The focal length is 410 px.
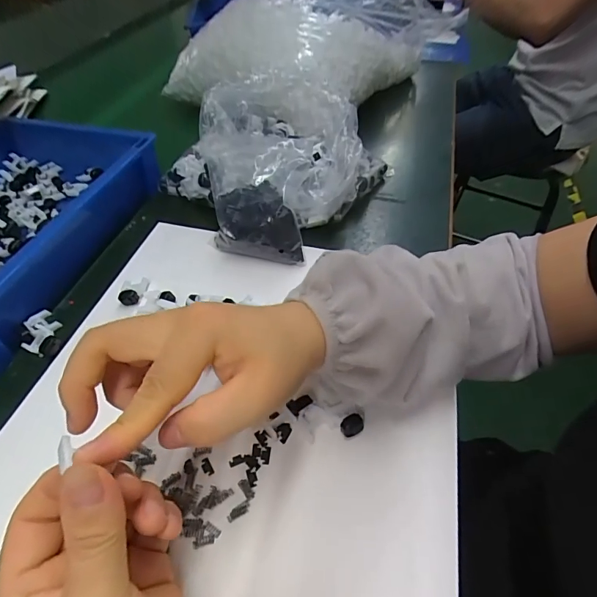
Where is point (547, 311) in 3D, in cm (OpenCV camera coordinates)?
(17.3, 0.9, 28.2)

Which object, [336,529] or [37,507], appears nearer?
[37,507]

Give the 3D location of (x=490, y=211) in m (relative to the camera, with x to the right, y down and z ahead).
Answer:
(0.623, -0.282, 1.321)

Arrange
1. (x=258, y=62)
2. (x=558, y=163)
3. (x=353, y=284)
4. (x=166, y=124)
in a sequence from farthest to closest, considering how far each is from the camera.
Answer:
(x=558, y=163)
(x=166, y=124)
(x=258, y=62)
(x=353, y=284)

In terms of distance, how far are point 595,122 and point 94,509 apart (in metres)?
1.18

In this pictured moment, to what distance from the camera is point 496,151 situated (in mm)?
946

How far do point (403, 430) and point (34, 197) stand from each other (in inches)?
18.18

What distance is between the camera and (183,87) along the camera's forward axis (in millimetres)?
641

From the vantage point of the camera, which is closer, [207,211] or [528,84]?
[207,211]

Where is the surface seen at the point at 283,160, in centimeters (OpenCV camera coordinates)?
(-1.4, -12.7, 37.6)

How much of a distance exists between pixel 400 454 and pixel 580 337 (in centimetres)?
14.5

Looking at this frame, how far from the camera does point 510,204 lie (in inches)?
52.31

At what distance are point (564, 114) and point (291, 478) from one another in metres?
1.02

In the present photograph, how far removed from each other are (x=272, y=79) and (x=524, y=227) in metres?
1.19

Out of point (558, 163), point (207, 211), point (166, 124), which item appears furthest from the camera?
point (558, 163)

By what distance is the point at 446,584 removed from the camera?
230mm

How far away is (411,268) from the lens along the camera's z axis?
275mm

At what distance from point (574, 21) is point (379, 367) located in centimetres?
87.6

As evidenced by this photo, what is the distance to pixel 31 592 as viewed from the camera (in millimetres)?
160

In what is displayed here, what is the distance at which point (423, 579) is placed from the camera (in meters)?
0.23

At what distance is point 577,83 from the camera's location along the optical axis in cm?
87.3

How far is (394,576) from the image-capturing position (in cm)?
23.2

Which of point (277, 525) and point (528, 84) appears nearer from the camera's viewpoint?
point (277, 525)
